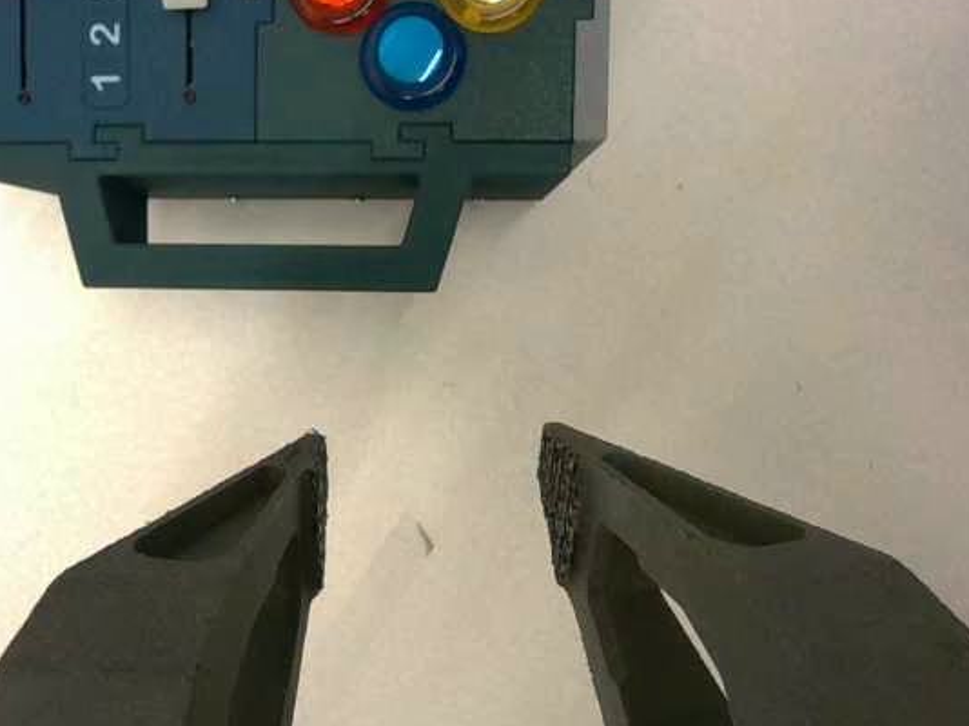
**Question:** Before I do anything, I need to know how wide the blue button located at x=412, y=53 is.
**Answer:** around 3.1 centimeters

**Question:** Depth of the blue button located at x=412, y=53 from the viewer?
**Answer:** around 23.3 centimeters

